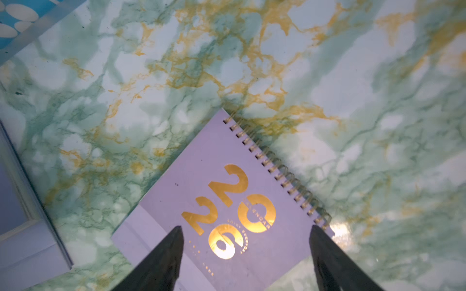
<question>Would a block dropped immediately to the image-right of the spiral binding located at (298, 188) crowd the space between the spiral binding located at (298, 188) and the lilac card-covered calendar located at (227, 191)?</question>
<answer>no</answer>
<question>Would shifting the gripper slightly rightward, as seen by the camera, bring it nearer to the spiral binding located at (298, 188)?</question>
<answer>yes</answer>
